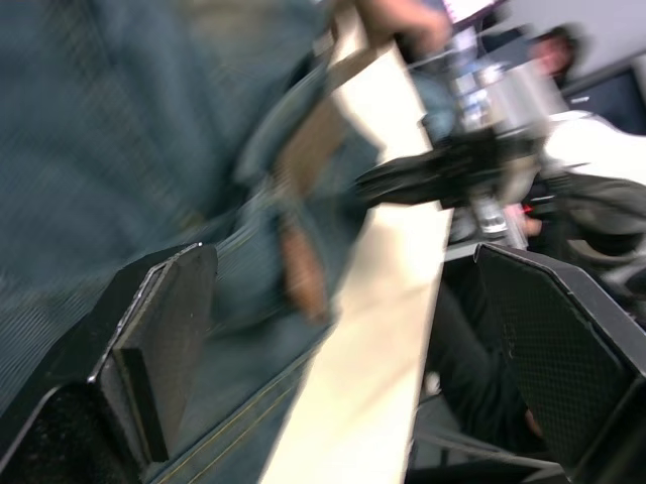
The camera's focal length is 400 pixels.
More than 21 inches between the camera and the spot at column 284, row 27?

nope

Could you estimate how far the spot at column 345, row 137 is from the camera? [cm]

About 28.5 centimetres from the camera.

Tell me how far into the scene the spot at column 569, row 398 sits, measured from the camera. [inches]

I'd estimate 2.6 inches.

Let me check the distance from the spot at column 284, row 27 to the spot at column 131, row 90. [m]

Looks like 0.130 metres.

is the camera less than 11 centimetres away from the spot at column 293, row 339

nope

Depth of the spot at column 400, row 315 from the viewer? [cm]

Roughly 31.5 centimetres from the viewpoint.

